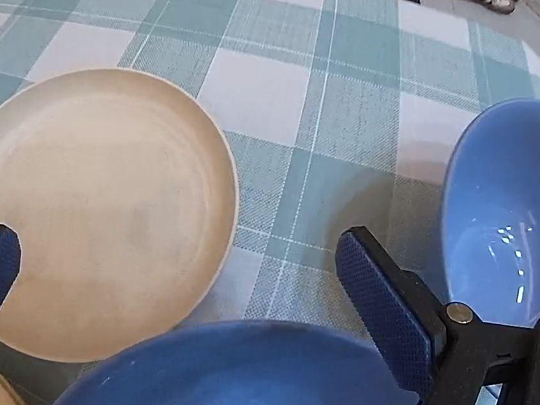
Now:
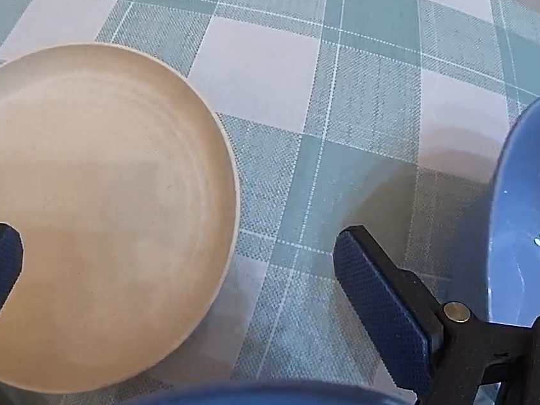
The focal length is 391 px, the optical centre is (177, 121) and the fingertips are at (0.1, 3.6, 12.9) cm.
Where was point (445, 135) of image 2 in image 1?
[426, 149]
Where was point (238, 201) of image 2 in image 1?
[237, 203]
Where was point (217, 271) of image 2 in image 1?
[216, 261]
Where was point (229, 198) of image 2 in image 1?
[230, 200]
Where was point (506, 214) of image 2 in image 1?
[471, 213]
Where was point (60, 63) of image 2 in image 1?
[84, 85]
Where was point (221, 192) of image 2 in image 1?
[222, 195]
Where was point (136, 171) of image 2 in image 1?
[149, 177]
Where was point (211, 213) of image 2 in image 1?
[213, 212]
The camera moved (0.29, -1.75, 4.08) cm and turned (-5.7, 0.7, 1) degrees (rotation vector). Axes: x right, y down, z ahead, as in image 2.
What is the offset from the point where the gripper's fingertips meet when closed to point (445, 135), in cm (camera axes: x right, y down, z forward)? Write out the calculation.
In image 1: (426, 149)
Lens distortion: too large to triangulate
Depth ~ 22.0 cm
Right of the camera ~ 18.2 cm
Down from the camera ~ 0.9 cm
From the fingertips = (right, down, depth) - fingertips = (18.2, 0.9, 22.0) - (0.1, 3.6, 12.9) = (18.1, -2.7, 9.1) cm
Would the fingertips close on that exact spot? no
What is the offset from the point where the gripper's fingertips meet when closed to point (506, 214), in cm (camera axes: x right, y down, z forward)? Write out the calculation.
In image 1: (471, 213)
Lens distortion: too large to triangulate
Depth ~ 15.9 cm
Right of the camera ~ 18.8 cm
Down from the camera ~ 5.3 cm
From the fingertips = (right, down, depth) - fingertips = (18.8, 5.3, 15.9) - (0.1, 3.6, 12.9) = (18.7, 1.7, 3.0) cm
Would the fingertips close on that exact spot? no
